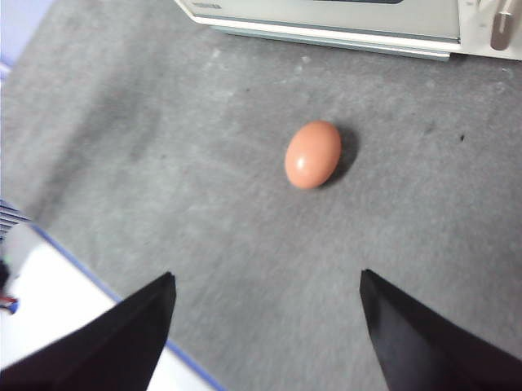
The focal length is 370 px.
(1) Please report the left/right offset of the egg from the gripper. Answer in mm.
Solution: To line the gripper up with the egg, it needs to move 35 millimeters right.
(2) I need the approach-axis distance from the fingertips to the egg. Answer in mm.
Solution: Projected onto the approach axis, the distance from the fingertips to the egg comes to 174 millimeters.
